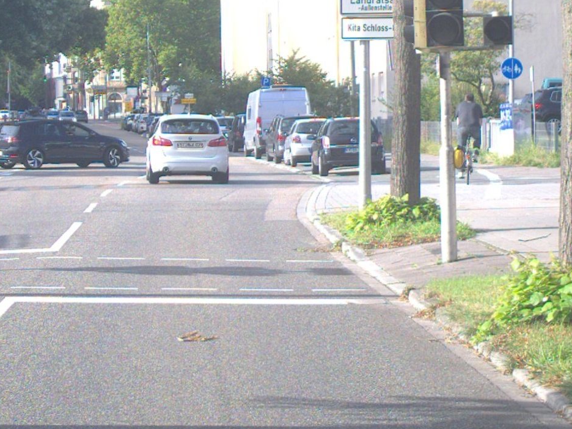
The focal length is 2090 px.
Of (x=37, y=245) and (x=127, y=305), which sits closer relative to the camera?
(x=127, y=305)

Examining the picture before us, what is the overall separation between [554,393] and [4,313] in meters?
6.67

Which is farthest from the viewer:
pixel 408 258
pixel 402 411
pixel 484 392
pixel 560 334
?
pixel 408 258

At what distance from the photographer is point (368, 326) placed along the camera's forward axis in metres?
16.7

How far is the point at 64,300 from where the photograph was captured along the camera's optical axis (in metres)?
18.9

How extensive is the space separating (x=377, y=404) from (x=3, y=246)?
52.9ft

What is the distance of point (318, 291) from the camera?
20.2 m

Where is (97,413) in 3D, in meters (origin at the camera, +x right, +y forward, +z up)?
(-1.02, 11.31, -1.07)

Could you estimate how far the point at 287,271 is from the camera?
2292 cm

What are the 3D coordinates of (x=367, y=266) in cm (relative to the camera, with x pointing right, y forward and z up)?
(94, 2414, -59)

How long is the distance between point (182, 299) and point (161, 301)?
0.34m

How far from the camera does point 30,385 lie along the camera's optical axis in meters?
12.4

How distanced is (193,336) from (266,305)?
9.74 ft

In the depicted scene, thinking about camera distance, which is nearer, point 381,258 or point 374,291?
point 374,291

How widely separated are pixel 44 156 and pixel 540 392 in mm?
48088

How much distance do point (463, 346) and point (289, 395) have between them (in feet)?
10.3

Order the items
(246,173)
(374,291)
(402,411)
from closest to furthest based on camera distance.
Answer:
(402,411), (374,291), (246,173)

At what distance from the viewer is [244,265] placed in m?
23.8

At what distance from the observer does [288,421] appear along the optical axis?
1114 centimetres

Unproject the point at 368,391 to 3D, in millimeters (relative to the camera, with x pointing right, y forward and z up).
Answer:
(494, 12597, -1049)

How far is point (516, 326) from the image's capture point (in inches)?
556

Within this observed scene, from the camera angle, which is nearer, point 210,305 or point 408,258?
point 210,305

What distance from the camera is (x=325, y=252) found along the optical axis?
86.2ft
